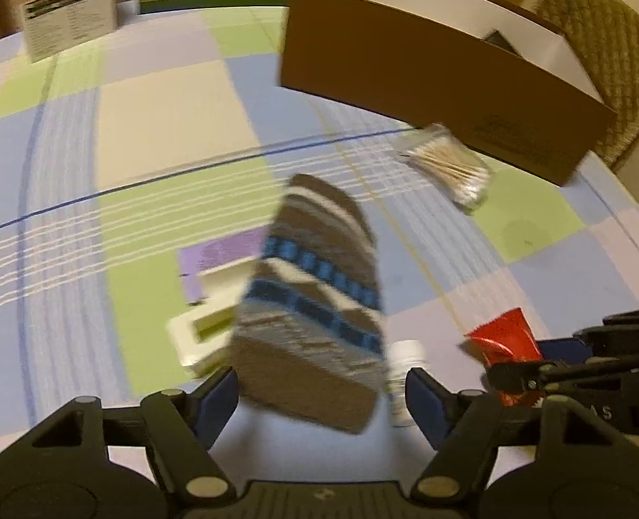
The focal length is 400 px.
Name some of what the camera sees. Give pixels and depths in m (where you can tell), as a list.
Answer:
- cardboard box (440, 80): 0.336 m
- red packet (505, 337): 0.226 m
- pill bottle (402, 365)
- knitted sleeve (312, 302): 0.207 m
- quilted chair (609, 48): 0.635 m

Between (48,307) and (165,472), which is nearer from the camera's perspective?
(165,472)

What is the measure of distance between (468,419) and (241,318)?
0.131 meters

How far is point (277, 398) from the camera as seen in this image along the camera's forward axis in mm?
181

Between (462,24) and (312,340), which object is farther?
(462,24)

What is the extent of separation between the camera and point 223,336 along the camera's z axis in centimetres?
20.8

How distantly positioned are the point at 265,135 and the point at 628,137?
32.79 inches

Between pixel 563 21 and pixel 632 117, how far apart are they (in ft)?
0.969

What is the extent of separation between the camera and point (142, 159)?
308 millimetres

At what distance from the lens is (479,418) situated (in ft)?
0.268

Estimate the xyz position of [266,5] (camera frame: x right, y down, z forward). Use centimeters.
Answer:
(-8.3, -39.5, 51.6)

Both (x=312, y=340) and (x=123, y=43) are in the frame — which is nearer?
(x=312, y=340)

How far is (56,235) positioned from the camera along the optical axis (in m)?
0.255

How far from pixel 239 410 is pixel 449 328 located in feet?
0.496

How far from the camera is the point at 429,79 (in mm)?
339

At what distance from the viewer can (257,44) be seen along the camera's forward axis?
44.2 cm

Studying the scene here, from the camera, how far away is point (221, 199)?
0.975ft

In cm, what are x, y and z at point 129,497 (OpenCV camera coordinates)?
(-3.2, 3.9, 5.1)
